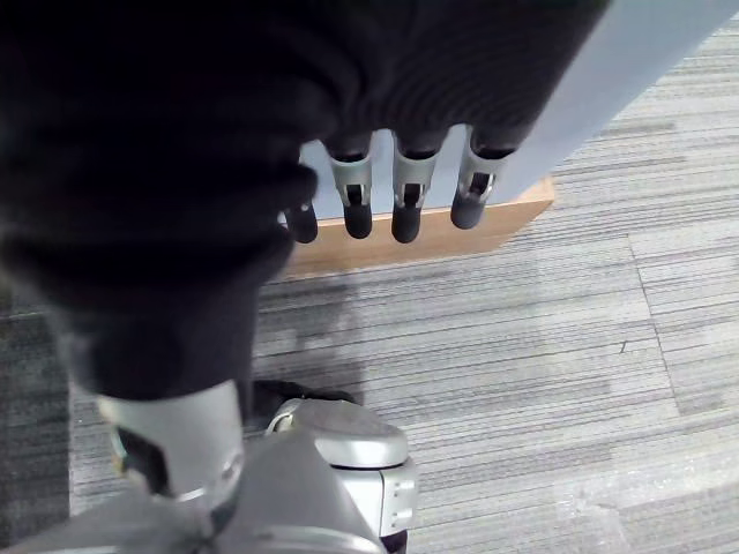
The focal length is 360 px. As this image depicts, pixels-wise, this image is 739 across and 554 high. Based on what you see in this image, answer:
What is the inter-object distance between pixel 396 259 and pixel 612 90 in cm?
32.8

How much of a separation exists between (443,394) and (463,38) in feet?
1.695

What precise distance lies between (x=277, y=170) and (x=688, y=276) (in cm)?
74.6

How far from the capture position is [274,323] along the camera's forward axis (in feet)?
1.777

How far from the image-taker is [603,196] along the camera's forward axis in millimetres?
604

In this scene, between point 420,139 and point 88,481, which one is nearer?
point 420,139

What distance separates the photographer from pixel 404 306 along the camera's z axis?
1.824 ft

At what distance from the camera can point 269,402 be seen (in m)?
0.520

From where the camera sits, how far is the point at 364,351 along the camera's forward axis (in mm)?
541

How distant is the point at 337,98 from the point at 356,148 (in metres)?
0.116

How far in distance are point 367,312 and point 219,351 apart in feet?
1.531

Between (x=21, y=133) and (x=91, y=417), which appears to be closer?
(x=21, y=133)

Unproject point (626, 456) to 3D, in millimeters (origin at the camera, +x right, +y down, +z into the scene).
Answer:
(388, 229, 516)

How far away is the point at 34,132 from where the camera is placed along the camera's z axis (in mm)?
61

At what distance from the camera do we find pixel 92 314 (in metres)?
0.074

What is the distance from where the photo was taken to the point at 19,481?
0.463 meters

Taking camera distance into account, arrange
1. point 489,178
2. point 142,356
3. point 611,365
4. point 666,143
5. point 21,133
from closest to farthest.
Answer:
point 21,133, point 142,356, point 489,178, point 611,365, point 666,143

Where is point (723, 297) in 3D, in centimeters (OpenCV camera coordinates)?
(58.7, 0.4, 57.2)

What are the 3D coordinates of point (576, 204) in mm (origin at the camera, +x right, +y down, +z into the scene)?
(368, -147, 600)

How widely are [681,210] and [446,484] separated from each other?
58.7cm

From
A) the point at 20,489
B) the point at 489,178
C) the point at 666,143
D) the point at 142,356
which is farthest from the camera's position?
the point at 666,143

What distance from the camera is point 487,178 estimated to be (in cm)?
18.2

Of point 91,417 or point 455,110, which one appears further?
point 91,417
